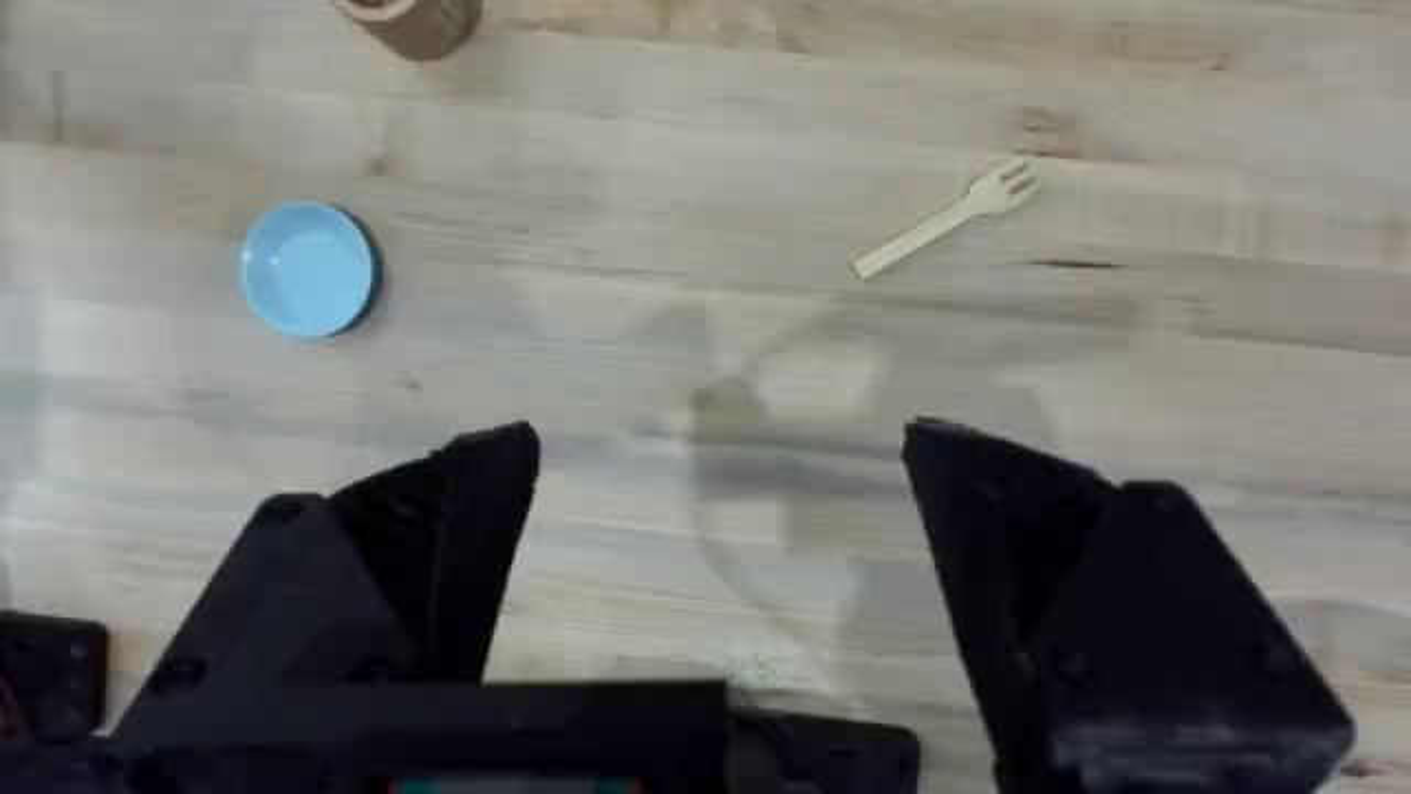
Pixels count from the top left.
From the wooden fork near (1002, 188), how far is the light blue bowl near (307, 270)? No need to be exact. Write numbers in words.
Forty centimetres.
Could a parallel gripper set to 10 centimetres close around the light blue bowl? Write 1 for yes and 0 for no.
1
